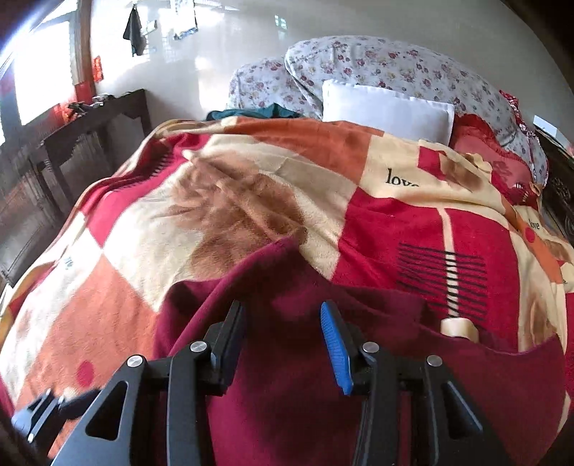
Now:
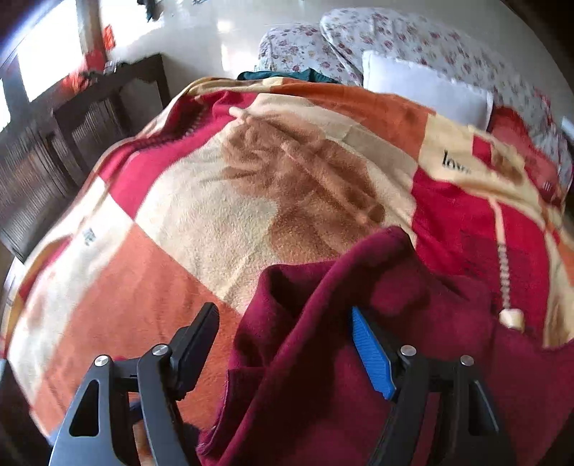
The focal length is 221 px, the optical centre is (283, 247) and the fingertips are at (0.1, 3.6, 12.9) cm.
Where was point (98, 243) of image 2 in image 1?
[75, 268]
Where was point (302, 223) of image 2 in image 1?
[220, 249]
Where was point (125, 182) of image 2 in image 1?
[99, 217]
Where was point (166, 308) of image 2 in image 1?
[119, 321]
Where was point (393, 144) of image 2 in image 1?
[332, 170]
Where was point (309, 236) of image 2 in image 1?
[223, 259]
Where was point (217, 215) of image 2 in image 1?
[157, 245]
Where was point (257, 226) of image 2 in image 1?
[183, 252]
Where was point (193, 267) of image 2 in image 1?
[139, 286]
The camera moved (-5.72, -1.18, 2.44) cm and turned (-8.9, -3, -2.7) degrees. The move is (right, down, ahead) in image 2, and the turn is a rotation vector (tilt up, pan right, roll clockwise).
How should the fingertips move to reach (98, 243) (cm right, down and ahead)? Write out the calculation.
Same point in image 1: (75, 268)
Lens distortion: too large to triangulate
Estimated depth ≈ 18.9 cm
Right of the camera ≈ -21.4 cm
Down from the camera ≈ -0.4 cm
From the fingertips = (right, down, depth) − fingertips = (-21.4, -0.4, 18.9) − (0.1, 3.6, 12.9) = (-21.5, -4.0, 6.0) cm
Between the fingers? no
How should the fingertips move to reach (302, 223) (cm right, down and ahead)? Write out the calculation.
Same point in image 1: (220, 249)
Lens distortion: small
Corrected for the turn = (220, 249) rotated by (8.9, 3, 2.7) degrees = (232, 212)
Shift in x = 232 − 302 = -70 px
Pixels from centre = 232 − 283 = -51 px
Depth = (focal length × move right − pixels from centre × move ahead) ÷ shift = (221 × (-5.72) − (-51) × 2.44) ÷ (-70) = (-1264.12 − (-124.44)) ÷ (-70) = -1139.68 ÷ (-70) = 16.3 cm
Right of the camera = (x − centre x) × depth ÷ focal length = (302 − 283) × 16.3 ÷ 221 = 1.4 cm
Down from the camera = (y − centre y) × depth ÷ focal length = (223 − 247) × 16.3 ÷ 221 = -1.8 cm
From the fingertips = (right, down, depth) − fingertips = (1.4, -1.8, 16.3) − (0.1, 3.6, 12.9) = (1.3, -5.4, 3.4) cm
Between the fingers? no
